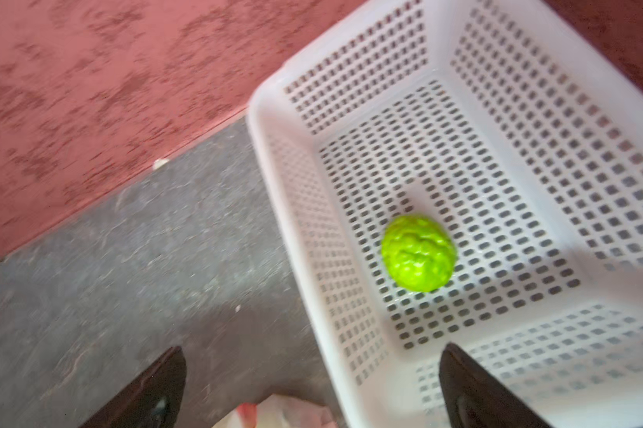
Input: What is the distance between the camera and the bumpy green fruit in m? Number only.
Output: 0.227
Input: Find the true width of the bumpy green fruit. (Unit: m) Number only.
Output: 0.064
